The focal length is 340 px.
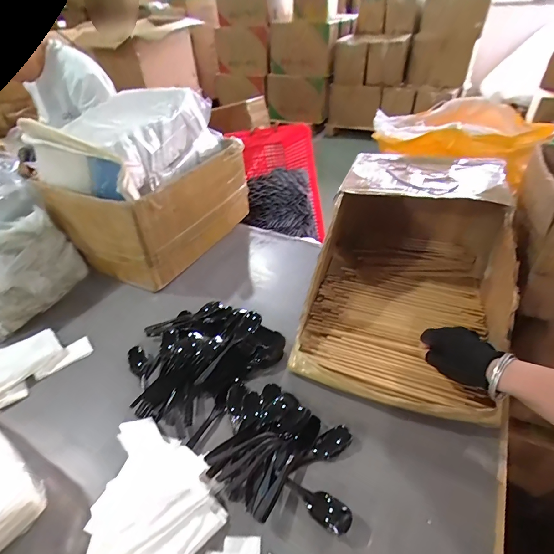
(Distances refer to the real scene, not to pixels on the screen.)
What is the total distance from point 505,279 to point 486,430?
244mm

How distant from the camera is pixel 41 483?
45.8 centimetres

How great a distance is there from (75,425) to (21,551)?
0.503 ft

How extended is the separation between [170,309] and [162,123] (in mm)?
389

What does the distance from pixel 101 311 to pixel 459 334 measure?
68.9 centimetres

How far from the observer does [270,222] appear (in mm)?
1681

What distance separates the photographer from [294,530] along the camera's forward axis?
40.3 centimetres

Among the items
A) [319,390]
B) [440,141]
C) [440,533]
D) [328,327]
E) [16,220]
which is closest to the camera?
[440,533]

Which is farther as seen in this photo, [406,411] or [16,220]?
[16,220]

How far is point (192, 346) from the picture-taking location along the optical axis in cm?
60.6

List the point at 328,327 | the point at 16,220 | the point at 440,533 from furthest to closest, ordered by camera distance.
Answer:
the point at 16,220, the point at 328,327, the point at 440,533

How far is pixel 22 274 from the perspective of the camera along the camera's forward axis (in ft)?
2.207

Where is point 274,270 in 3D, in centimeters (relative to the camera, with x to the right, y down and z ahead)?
(-0.6, -1.7, 87.6)

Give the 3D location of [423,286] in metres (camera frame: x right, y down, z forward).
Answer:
(0.303, 0.019, 0.706)

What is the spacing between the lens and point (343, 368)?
53.9 centimetres

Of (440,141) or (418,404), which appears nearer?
(418,404)

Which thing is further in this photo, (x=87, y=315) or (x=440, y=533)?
(x=87, y=315)

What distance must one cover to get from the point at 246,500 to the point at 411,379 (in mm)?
289

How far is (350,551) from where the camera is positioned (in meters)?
0.389

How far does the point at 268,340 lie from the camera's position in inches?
23.87

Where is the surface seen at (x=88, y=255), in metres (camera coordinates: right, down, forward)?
(-0.431, -0.049, 0.782)

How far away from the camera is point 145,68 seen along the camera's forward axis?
5.730ft

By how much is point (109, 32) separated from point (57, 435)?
1781 millimetres
